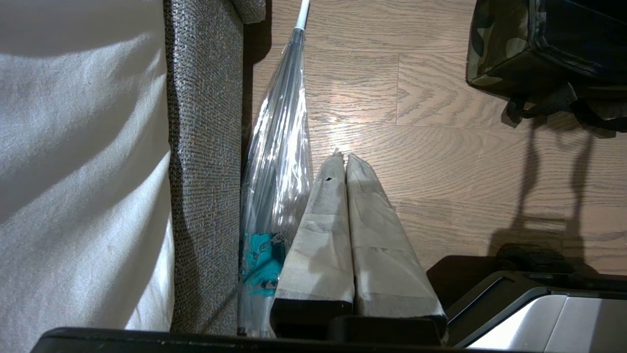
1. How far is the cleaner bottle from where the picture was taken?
I'd need a view that shows the cleaner bottle, and this one doesn't.
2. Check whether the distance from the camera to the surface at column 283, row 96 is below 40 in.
Yep
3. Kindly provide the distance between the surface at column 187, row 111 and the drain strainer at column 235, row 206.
The camera can't see the drain strainer from here.
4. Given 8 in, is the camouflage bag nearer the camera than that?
Nope
